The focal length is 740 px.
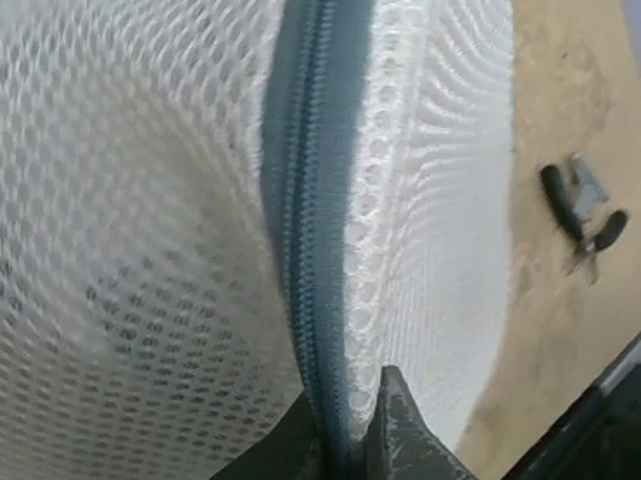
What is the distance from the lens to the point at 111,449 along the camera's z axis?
0.145 meters

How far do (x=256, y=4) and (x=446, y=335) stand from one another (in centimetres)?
9.7

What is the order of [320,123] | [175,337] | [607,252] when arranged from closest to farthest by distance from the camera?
[320,123] < [175,337] < [607,252]

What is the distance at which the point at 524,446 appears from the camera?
0.442 m

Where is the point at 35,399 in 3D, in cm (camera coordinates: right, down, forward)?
(-5.2, 3.0, 14.3)

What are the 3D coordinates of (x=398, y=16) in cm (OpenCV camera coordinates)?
(1.3, -3.5, 11.7)

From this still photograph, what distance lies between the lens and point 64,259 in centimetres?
13.1

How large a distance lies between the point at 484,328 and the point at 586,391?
33.9cm

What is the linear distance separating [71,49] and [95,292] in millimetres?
42

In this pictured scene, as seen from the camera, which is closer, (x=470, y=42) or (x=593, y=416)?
(x=470, y=42)

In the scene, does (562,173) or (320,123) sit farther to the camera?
(562,173)

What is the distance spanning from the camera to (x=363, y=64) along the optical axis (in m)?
0.108

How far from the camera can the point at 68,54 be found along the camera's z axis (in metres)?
0.132

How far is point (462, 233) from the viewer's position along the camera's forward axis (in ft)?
0.608

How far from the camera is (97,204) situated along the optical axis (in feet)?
0.420

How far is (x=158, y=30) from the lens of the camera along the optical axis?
0.123 m

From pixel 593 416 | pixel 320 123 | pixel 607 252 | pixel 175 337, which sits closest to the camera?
pixel 320 123

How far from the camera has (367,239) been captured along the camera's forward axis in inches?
4.22

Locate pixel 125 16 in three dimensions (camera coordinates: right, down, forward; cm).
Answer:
(-3.2, -3.7, 12.9)

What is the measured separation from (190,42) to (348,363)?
0.055 meters

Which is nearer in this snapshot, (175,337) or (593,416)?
(175,337)

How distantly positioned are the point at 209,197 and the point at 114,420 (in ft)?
0.167

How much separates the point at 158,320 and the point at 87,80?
0.042 metres
